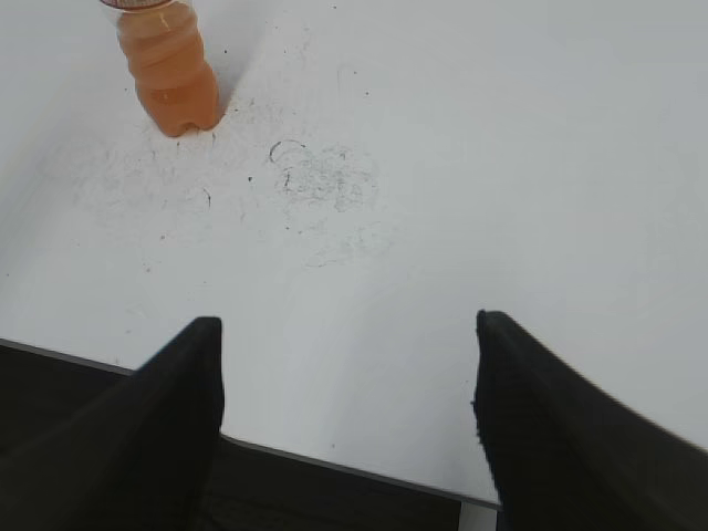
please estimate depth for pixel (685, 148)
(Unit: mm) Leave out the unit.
435
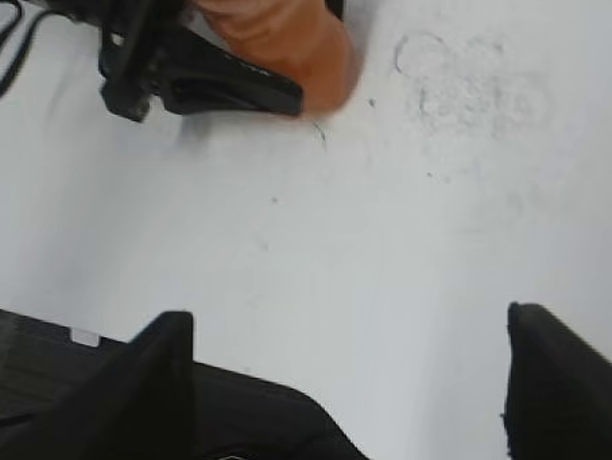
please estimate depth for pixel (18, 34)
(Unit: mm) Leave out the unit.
467
